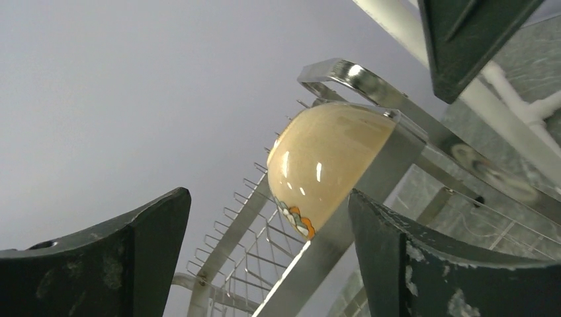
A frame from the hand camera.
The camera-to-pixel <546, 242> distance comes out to 40.5 centimetres.
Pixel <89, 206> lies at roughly 58.2 centimetres from the camera.
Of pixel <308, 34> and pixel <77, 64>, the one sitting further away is pixel <308, 34>.
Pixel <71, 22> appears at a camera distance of 54.9 centimetres.
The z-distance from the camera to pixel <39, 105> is 54.5 centimetres.
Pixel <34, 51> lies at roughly 53.7 centimetres from the camera.
